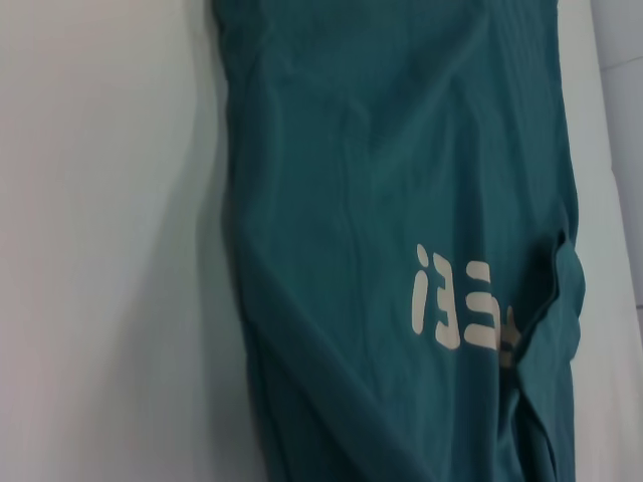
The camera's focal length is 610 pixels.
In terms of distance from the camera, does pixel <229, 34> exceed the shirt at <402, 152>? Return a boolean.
False
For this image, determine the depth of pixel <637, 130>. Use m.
0.922 metres
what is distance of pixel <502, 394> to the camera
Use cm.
38.6 centimetres
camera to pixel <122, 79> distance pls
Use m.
0.198 metres
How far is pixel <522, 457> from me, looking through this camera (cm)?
40.2 centimetres
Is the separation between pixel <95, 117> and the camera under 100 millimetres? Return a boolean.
False
